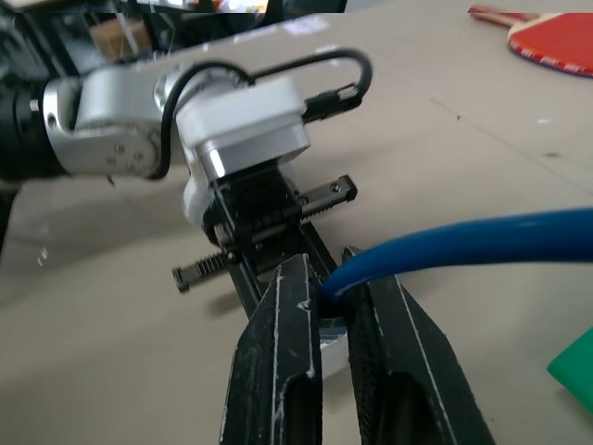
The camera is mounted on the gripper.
depth reading for the spot at pixel (415,107): 33 centimeters.
depth reading for the spot at pixel (155,243): 25 centimeters.
depth reading for the spot at pixel (168,101): 20 centimeters.
